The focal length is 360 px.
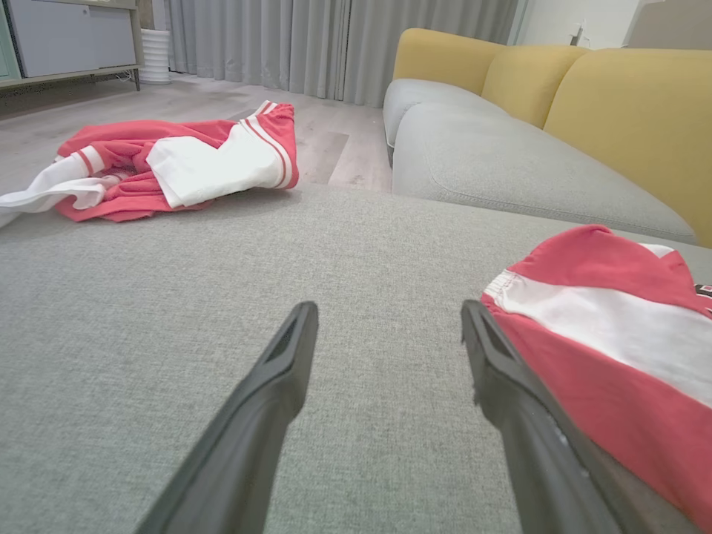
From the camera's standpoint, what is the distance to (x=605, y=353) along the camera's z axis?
0.500ft

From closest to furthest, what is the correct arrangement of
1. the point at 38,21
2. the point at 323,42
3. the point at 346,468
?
the point at 346,468, the point at 38,21, the point at 323,42

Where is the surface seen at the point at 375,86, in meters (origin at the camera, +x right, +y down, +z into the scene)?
(0.193, -1.697, 3.462)

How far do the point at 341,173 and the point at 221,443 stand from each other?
1.651 meters

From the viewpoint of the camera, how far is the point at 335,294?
0.242 metres

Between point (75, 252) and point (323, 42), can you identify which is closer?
point (75, 252)

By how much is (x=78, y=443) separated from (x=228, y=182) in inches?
8.77

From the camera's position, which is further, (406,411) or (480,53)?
(480,53)

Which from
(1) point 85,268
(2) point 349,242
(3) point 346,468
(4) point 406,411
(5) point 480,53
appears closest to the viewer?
(3) point 346,468

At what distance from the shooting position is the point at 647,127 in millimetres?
891

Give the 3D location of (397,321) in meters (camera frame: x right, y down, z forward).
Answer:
(0.026, 0.034, 0.224)

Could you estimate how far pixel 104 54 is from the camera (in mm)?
2220

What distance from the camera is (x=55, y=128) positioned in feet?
5.576

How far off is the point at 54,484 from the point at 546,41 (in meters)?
3.080

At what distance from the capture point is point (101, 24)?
7.065ft

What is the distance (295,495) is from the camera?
0.467 ft

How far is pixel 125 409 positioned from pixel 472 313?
16.0cm

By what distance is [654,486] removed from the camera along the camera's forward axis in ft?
0.473

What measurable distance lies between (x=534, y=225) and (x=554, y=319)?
0.834ft

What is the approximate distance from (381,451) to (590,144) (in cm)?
134.6

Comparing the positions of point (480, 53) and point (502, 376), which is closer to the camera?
point (502, 376)

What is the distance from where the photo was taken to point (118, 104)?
7.293 feet

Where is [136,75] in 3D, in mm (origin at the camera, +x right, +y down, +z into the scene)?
(-1490, -1309, 2604)
